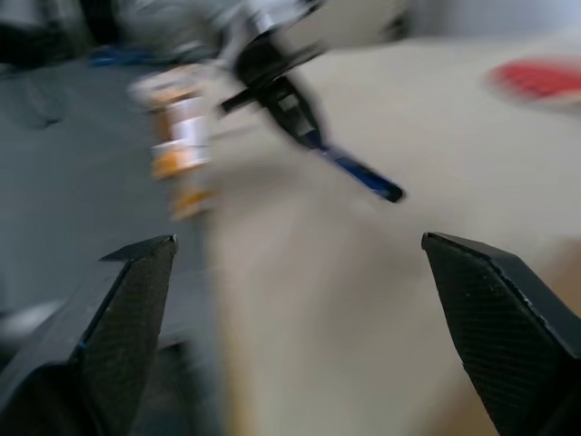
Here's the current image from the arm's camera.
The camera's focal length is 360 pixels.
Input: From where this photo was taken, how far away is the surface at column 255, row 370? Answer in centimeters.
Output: Around 18.4cm.
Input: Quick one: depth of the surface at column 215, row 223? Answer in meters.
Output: About 0.282m.
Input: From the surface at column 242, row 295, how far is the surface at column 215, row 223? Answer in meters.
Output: Estimated: 0.077m.
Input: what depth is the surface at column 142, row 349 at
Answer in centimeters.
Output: Approximately 7.6cm.
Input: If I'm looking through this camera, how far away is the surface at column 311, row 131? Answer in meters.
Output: It's roughly 0.308m from the lens.
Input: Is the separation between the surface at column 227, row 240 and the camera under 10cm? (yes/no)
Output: no
